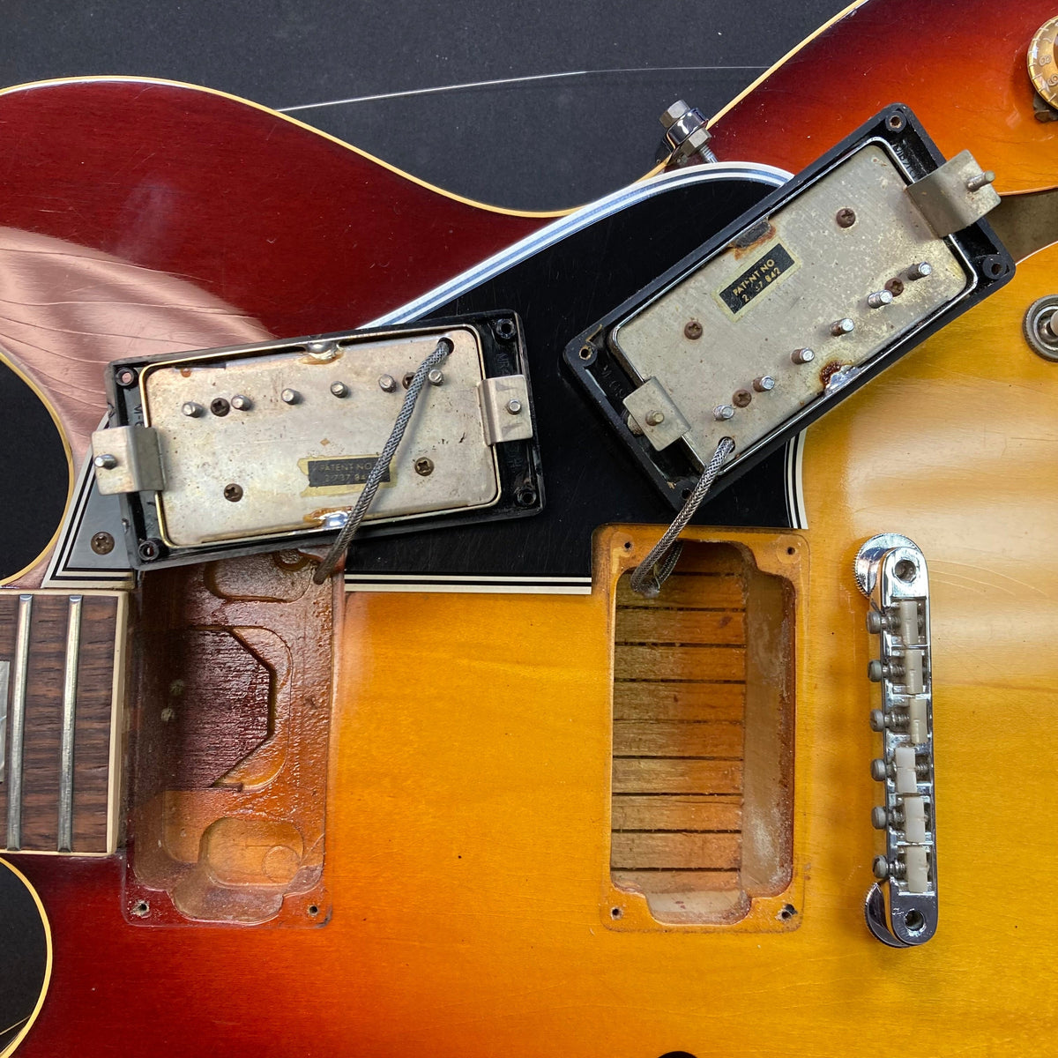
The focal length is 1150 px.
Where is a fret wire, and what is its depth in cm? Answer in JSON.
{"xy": [69, 723], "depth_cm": 24.0}
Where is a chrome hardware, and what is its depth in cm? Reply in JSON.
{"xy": [901, 740], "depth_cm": 24.5}
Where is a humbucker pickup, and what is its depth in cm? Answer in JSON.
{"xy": [317, 439], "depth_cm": 23.5}
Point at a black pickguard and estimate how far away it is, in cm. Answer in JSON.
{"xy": [568, 414], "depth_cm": 25.2}
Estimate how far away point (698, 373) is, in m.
0.240
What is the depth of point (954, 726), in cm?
25.7
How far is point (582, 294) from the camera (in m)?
0.253
